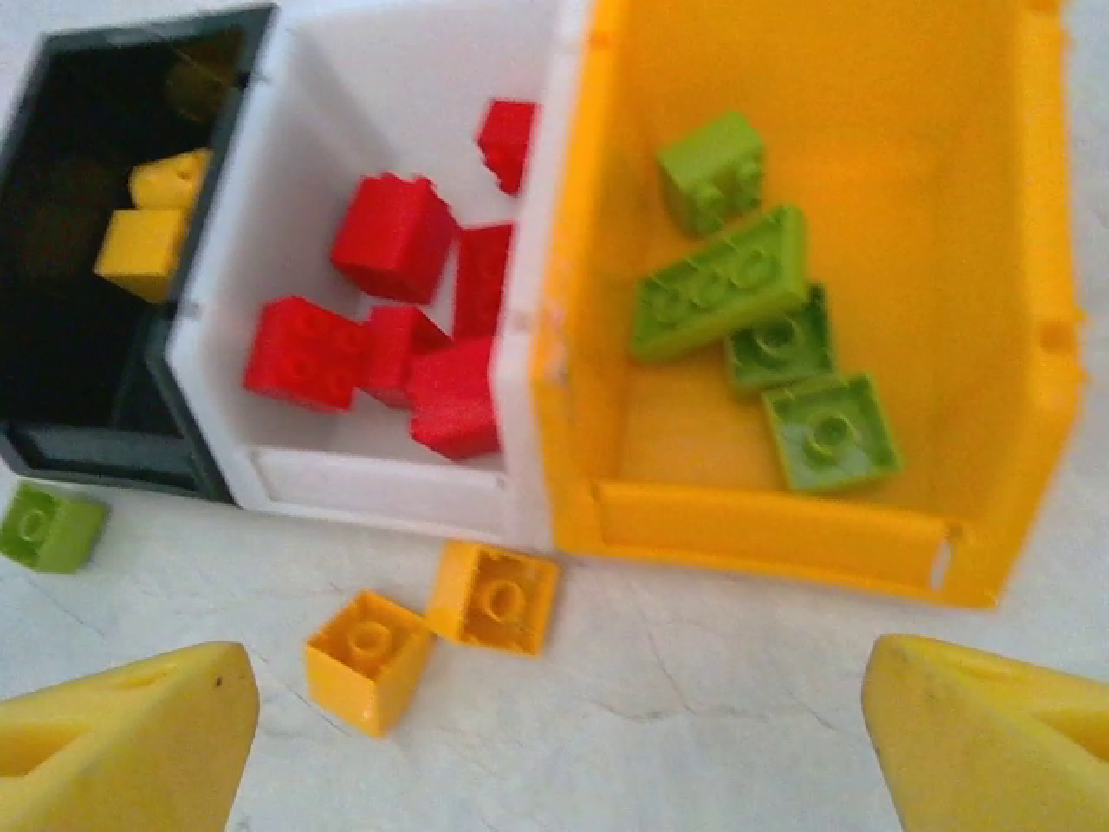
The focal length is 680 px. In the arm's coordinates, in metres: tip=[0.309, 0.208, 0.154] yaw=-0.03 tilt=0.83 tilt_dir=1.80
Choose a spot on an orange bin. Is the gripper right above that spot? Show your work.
Orange bin: pixel (1023, 312)
Where the gripper would land: (671, 662)
Offset right in the picture ≈ 0.091 m
Offset up in the picture ≈ 0.073 m
Picture right, in the arm's axes = (cos(yaw), sin(yaw)) = (cos(-0.03), sin(-0.03)) = (1.000, -0.030)
Picture up, in the arm's axes = (-sin(yaw), cos(yaw)) = (0.030, 1.000)
Move = offset right · picture right + offset up · picture up = 0.091 · (1.000, -0.030) + 0.073 · (0.030, 1.000) = (0.093, 0.070) m
Target = tip + move = (0.309, 0.208) + (0.093, 0.070) = (0.402, 0.278) m
Length of the move = √(0.093² + 0.070²) = 0.116 m
Lined up (within 0.02 m)? 0.116 ≥ 0.02, so no
